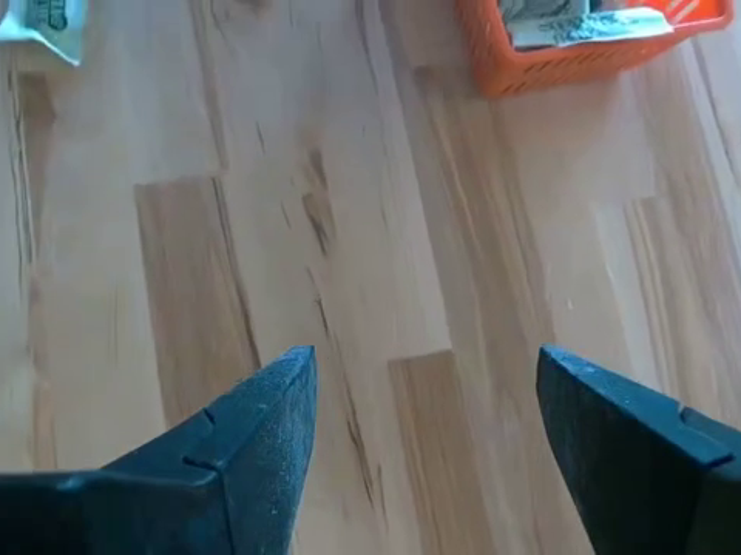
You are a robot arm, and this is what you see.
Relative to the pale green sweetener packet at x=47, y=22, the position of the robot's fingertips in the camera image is lower.
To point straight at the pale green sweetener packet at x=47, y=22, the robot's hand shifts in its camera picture up.
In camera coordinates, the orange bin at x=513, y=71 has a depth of 22cm.
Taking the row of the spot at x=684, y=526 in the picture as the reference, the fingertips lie above it.
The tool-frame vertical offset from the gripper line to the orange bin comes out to 6cm up.
